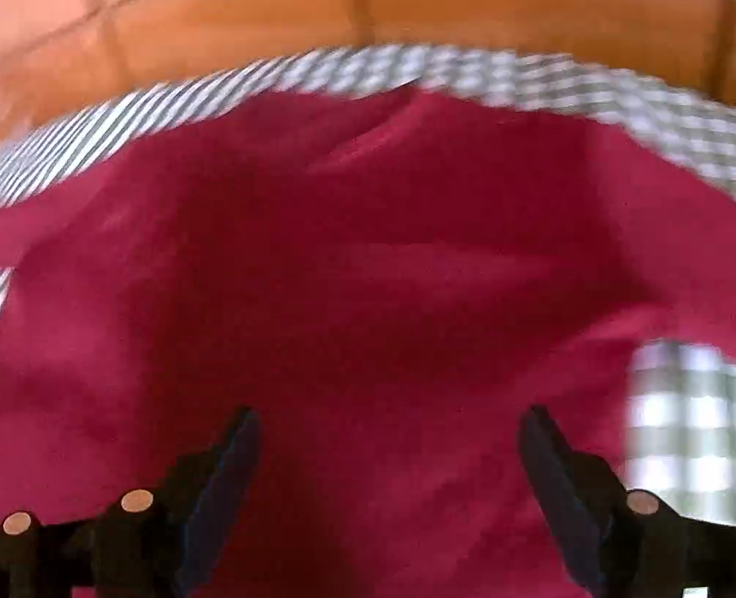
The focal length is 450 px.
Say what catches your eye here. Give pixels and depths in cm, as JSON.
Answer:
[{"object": "shirt", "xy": [351, 265], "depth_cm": 23.2}]

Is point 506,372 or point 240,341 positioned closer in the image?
point 506,372

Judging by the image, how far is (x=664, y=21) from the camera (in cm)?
31.8

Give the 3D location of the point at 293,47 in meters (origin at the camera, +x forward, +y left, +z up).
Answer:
(0.469, 0.090, 0.296)

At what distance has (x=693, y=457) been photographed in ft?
0.485

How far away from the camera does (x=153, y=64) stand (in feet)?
1.723

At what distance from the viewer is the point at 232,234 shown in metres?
0.264

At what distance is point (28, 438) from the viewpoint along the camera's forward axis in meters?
0.199

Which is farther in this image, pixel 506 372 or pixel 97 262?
pixel 97 262

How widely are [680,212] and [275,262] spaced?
0.232 m

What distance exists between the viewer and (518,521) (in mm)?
147

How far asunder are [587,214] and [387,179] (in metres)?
0.120

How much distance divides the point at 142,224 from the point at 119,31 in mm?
427

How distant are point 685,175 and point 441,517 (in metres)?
0.248

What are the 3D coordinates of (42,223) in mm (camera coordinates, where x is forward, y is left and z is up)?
(341, 308, 72)

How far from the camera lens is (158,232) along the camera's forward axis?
0.281 meters

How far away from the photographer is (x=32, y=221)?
34.9 cm

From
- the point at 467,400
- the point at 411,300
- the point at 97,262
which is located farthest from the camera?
the point at 97,262
